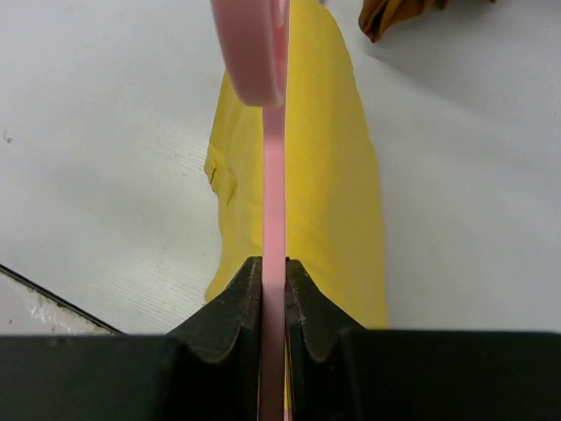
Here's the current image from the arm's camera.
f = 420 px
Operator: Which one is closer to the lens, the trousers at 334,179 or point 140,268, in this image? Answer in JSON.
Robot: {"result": "trousers at 334,179"}
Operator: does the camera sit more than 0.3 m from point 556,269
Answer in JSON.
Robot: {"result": true}
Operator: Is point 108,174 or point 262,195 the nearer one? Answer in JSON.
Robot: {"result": "point 262,195"}
